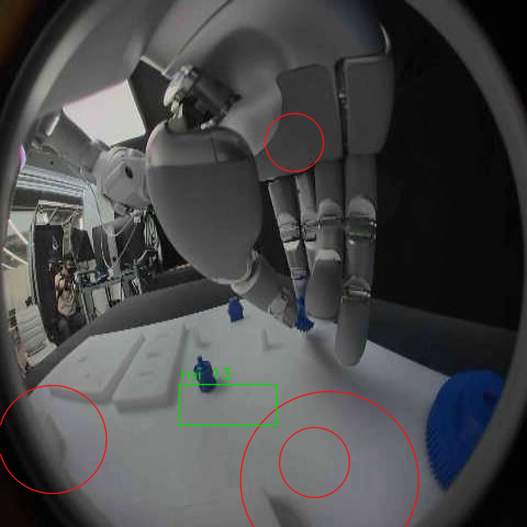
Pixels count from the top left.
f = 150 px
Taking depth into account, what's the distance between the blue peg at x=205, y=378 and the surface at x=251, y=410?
38 mm
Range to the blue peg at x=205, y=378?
88 mm
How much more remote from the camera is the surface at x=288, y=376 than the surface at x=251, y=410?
23 mm
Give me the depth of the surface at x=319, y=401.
71 mm
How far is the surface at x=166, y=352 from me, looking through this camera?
122 mm
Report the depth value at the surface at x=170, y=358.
112 mm
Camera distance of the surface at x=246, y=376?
100 mm
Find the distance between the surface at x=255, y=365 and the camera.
111 mm
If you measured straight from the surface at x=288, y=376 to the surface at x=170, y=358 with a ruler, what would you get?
109 mm
